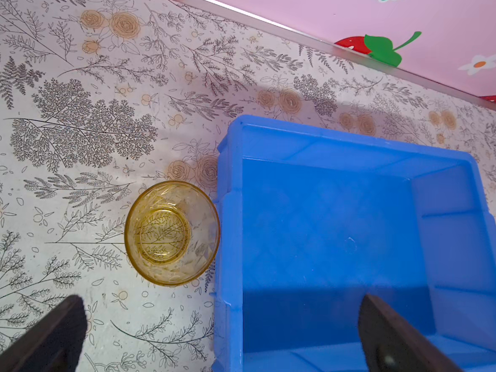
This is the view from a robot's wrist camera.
Query: How far does the TCP still need to travel forward to reach the level of the amber tumbler at (172, 232)? In centimeters, please.
Result: 19.6
Query: Operator check: the amber tumbler at (172, 232) left or right of TCP?
Result: left
